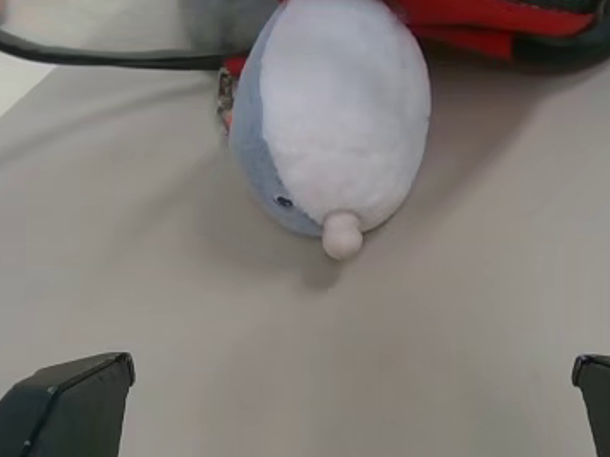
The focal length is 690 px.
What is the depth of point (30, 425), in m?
0.069
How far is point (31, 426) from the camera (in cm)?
6.9
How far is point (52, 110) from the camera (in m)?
0.369
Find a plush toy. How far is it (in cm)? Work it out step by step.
Position in the image: (329, 121)
Edges: (278, 223), (386, 8)
Size in pixels = sqrt((386 - 278)^2 + (223 - 8)^2) = 241 px
Real size: about 7.7 cm
Distance = focal length * real size / size in pixels = 690 * 7.7 / 241 = 22.0 cm
